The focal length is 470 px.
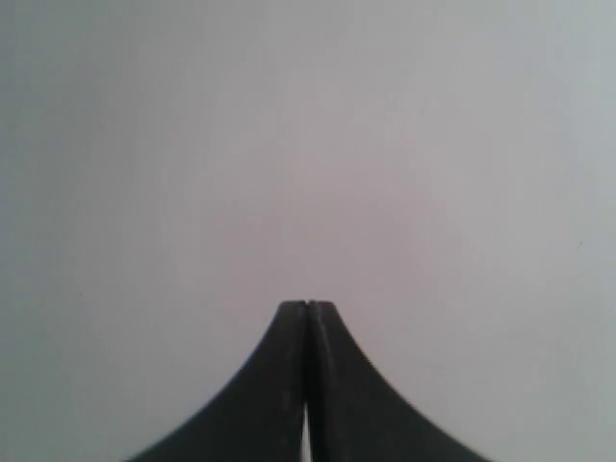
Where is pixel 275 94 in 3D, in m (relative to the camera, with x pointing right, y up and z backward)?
(-0.038, 0.143, -0.593)

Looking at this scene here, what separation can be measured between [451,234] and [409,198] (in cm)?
7.0

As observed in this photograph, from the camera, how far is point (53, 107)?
1.891 feet

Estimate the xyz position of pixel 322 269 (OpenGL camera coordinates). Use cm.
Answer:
(2.1, -7.5, -59.1)

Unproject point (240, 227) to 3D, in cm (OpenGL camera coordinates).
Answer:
(-8.2, -2.3, -58.6)

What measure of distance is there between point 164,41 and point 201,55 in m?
0.048

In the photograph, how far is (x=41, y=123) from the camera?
575mm

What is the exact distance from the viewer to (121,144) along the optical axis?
22.85 inches

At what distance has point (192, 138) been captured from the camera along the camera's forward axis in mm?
585

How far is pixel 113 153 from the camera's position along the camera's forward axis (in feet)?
1.902

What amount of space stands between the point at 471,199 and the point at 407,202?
0.268 feet

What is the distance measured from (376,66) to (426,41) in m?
0.072

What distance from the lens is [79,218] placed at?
1.890ft

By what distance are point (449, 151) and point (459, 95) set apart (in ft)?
0.237

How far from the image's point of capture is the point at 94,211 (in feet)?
1.893

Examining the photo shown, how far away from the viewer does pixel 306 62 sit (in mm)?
595

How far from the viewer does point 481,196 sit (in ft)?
1.987

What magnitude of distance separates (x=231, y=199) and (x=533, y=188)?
38.4 cm
